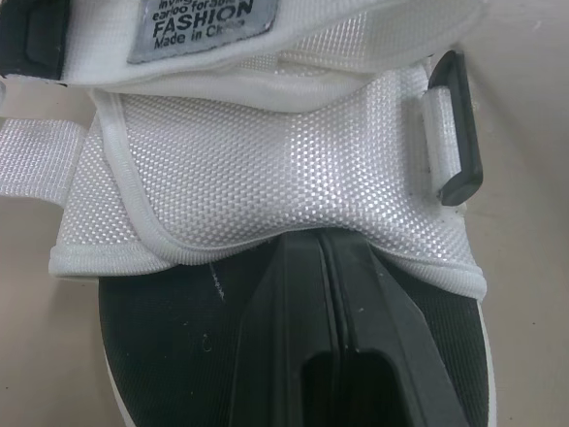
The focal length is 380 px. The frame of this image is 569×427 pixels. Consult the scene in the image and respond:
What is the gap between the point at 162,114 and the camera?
109 mm

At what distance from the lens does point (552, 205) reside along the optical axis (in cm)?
11.7

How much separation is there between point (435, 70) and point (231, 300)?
80mm

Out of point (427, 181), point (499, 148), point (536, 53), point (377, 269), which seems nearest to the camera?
point (377, 269)

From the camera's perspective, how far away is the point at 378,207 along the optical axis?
0.293 feet

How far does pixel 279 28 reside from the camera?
83 mm

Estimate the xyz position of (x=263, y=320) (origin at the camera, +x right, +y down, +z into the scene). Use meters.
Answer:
(-0.004, 0.018, 0.063)

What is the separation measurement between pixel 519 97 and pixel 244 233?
0.446ft

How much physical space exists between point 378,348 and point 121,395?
66mm

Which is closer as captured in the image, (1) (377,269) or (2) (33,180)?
(1) (377,269)

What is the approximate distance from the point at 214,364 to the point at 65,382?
0.136 feet

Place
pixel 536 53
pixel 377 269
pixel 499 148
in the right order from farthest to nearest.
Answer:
pixel 536 53
pixel 499 148
pixel 377 269

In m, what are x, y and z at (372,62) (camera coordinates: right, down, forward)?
(0.022, -0.038, 0.096)

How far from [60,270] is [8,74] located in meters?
0.062

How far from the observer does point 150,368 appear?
0.294 ft

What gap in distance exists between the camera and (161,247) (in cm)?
9.5

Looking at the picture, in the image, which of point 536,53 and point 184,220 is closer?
point 184,220

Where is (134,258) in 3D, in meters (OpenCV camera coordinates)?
(-0.039, 0.012, 0.098)

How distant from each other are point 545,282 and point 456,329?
0.032 m

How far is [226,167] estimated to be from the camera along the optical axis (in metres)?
0.095

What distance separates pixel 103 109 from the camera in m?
0.115

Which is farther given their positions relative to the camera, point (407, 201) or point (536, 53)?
point (536, 53)

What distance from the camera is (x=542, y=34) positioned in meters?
0.190
